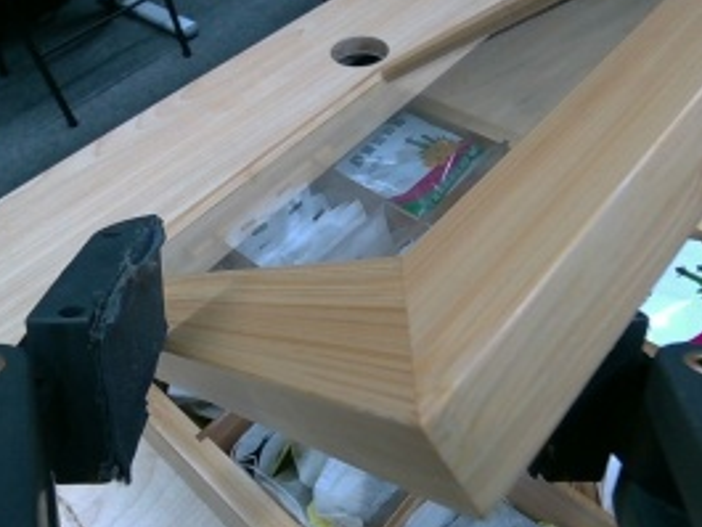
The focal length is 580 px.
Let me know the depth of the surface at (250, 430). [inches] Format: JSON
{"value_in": 8.3}
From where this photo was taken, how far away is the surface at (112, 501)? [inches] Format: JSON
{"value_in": 10.2}
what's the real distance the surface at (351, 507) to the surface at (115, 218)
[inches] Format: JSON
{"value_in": 10.6}
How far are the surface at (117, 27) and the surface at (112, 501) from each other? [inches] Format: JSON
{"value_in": 79.5}
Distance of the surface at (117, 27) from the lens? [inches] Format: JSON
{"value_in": 75.2}
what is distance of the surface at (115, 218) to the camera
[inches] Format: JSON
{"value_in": 15.0}
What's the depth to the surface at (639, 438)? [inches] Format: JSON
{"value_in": 3.3}
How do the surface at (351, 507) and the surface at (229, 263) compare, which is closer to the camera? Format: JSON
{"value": "surface at (351, 507)"}
